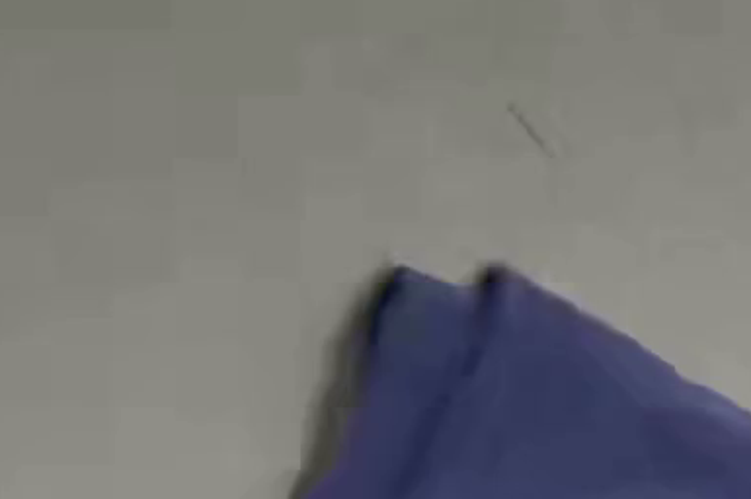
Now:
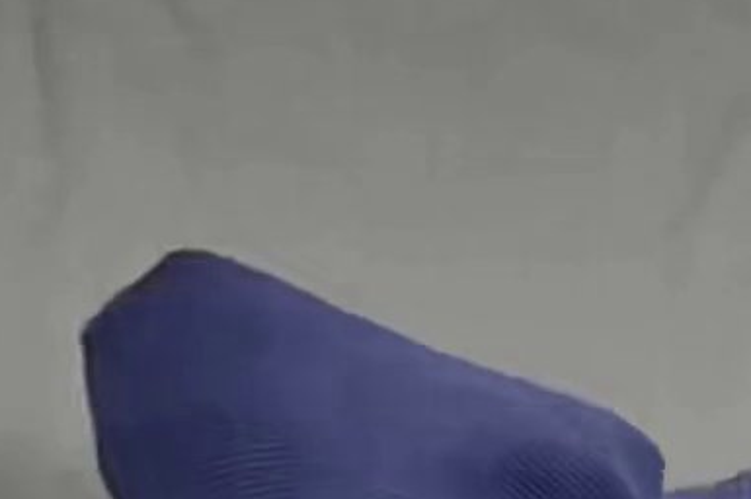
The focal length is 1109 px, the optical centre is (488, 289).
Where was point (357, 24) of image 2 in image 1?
out of view
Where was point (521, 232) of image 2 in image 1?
out of view
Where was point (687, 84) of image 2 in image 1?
out of view
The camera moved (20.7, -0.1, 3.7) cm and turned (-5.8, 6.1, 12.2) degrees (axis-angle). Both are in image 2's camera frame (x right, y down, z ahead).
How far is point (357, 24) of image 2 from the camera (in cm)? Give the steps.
Match in image 1: out of view, so can't triangulate
Depth by eye ≈ 30.3 cm
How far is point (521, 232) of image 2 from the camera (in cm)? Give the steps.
Match in image 1: out of view, so can't triangulate
Depth by eye ≈ 31.2 cm
